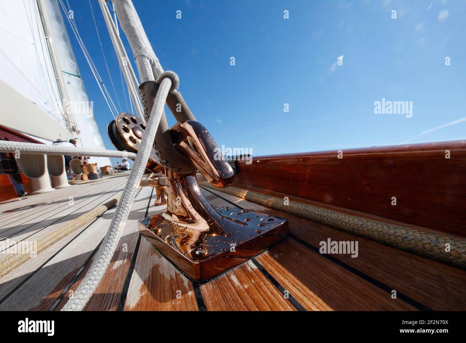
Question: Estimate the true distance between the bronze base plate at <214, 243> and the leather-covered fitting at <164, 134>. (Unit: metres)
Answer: 0.161

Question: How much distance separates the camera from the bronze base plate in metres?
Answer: 0.279

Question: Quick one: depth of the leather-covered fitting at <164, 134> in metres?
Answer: 0.309

